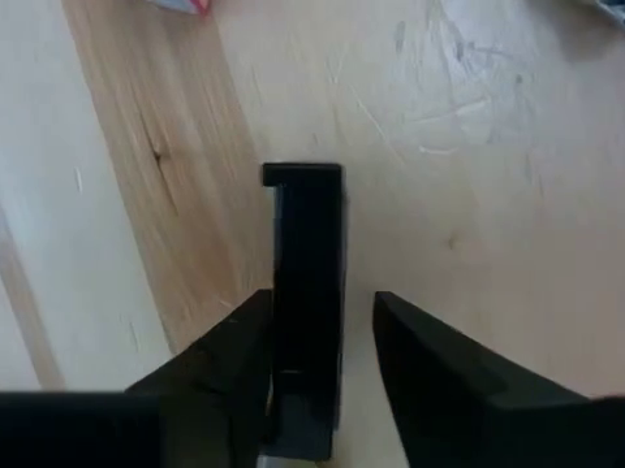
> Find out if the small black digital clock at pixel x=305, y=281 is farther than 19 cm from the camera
No
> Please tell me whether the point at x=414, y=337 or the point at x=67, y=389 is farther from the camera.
point at x=67, y=389
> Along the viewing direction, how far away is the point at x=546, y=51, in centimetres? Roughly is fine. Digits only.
11
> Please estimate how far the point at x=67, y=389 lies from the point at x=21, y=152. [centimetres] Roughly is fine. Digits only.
7
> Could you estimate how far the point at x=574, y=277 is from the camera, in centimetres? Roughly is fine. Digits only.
12
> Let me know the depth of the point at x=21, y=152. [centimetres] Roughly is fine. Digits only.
11
